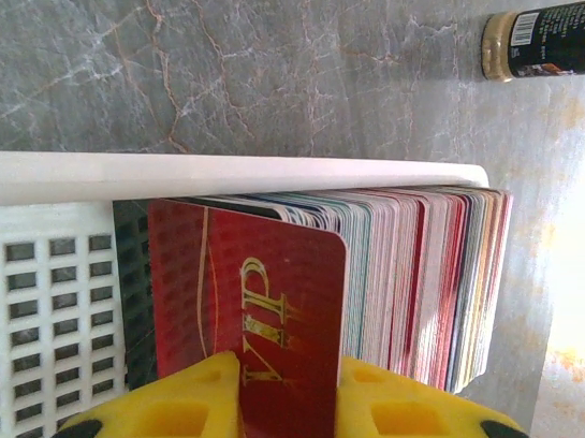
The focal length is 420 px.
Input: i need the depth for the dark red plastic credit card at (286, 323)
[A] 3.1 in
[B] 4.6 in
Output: A
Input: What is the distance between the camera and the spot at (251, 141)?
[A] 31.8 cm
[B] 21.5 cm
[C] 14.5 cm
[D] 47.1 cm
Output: C
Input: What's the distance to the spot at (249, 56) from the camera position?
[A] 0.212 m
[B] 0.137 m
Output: B
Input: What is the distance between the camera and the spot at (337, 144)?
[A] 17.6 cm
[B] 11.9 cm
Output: A
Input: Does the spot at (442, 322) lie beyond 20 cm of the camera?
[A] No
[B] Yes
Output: A
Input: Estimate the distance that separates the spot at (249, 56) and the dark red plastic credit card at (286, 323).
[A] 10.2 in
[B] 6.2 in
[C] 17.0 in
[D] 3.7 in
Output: D
